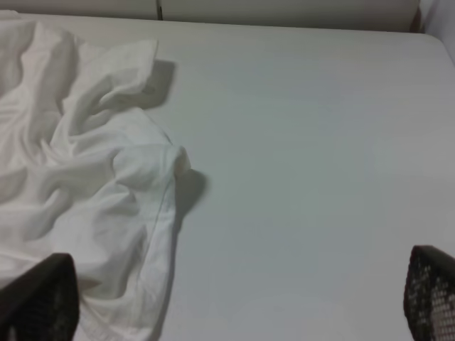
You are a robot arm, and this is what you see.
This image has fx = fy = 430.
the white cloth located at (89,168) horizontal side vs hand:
left
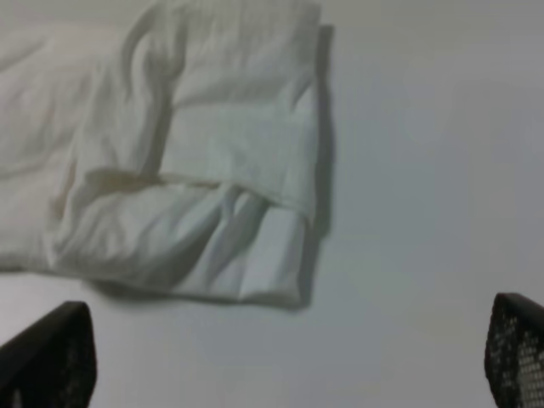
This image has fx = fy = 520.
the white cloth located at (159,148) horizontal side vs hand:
left
